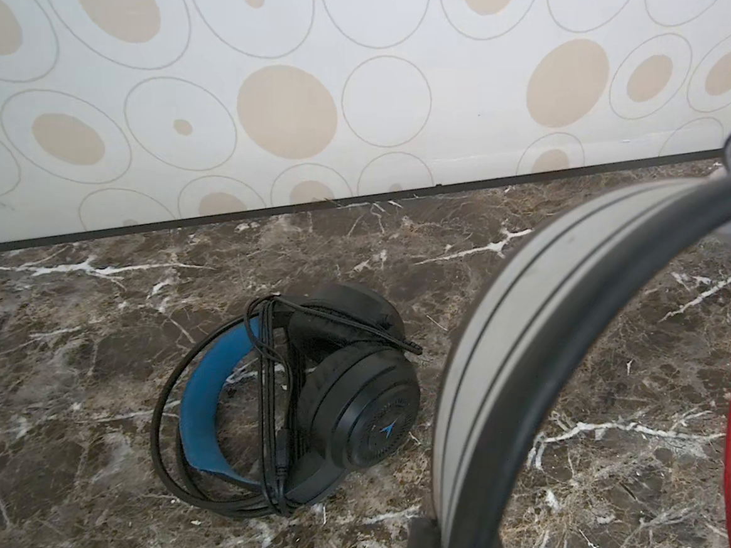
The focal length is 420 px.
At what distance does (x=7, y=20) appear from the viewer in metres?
0.44

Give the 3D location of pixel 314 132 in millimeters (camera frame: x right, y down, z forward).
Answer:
(-54, -153, 531)

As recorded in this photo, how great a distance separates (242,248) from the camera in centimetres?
53.6

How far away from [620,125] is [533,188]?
15.2 cm

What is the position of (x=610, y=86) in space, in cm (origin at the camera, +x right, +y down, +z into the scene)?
(30.8, -22.1, 49.5)

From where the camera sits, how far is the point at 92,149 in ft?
1.75

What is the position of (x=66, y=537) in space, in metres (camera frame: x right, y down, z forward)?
(-0.233, 0.199, 0.382)

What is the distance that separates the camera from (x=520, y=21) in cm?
44.2

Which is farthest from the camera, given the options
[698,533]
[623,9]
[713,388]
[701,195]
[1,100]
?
[1,100]

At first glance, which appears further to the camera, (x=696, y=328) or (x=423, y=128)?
(x=423, y=128)

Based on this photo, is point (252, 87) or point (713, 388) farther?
point (252, 87)

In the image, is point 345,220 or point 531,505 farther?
point 345,220

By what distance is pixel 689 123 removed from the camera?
53.3 centimetres

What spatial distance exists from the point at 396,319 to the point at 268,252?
0.22 m

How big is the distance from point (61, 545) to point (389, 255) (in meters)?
0.37

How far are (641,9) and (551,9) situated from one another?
0.10 metres

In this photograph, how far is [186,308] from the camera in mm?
497

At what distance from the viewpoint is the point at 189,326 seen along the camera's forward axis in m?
0.48

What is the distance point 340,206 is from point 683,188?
51.0 centimetres

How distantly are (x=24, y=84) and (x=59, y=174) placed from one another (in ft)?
0.32

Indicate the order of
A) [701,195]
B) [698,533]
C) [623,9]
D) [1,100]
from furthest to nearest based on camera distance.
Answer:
[1,100] → [623,9] → [698,533] → [701,195]

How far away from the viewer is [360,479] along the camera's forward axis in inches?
14.37

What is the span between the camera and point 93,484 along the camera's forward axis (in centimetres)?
40.3
